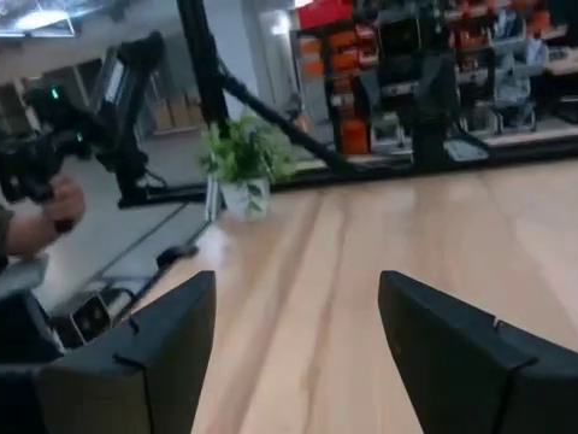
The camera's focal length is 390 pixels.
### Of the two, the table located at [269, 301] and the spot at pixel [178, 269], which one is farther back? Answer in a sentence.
Of the table located at [269, 301] and the spot at pixel [178, 269], the more remote from the camera is the spot at pixel [178, 269].

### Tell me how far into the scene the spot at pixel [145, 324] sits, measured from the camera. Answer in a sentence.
Seen from the camera, the spot at pixel [145, 324] lies at a depth of 6.9 cm.

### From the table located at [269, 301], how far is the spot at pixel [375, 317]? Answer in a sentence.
The table located at [269, 301] and the spot at pixel [375, 317] are 11.0 cm apart.

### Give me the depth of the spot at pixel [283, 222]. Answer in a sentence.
The camera sees the spot at pixel [283, 222] at a depth of 60.0 cm.

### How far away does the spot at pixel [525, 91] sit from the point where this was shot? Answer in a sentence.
From where the picture was taken, the spot at pixel [525, 91] is about 189.9 cm away.

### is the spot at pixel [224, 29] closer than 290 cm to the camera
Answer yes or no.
no

